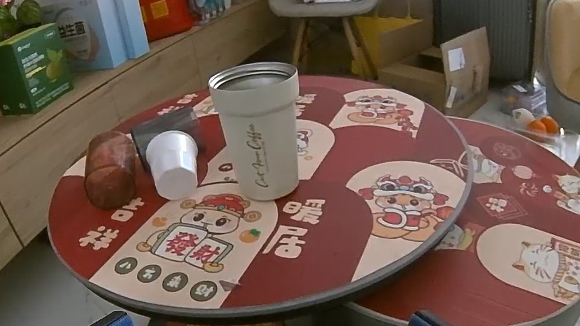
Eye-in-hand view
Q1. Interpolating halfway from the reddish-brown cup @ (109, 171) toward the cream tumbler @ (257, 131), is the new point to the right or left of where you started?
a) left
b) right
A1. b

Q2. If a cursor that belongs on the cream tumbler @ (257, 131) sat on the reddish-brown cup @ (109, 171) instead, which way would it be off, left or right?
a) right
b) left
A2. b

